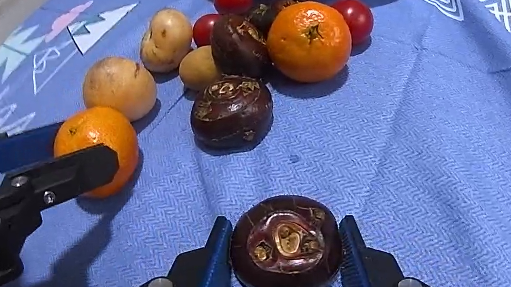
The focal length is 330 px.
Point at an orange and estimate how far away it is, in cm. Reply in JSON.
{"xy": [309, 40], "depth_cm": 15.8}
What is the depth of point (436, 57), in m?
0.18
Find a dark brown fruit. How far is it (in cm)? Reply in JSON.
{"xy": [285, 251], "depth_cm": 10.5}
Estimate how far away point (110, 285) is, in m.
0.12
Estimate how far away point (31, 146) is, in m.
0.14
